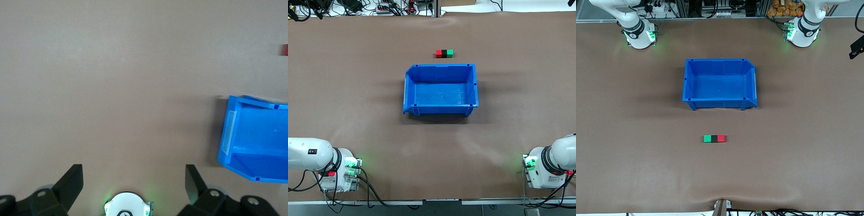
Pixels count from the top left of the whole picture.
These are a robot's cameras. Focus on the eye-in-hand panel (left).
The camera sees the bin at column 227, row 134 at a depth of 58.9 cm.
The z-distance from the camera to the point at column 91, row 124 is 64.2 cm.
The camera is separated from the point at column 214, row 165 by 67.0 cm.
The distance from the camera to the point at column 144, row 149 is 66.1 cm.
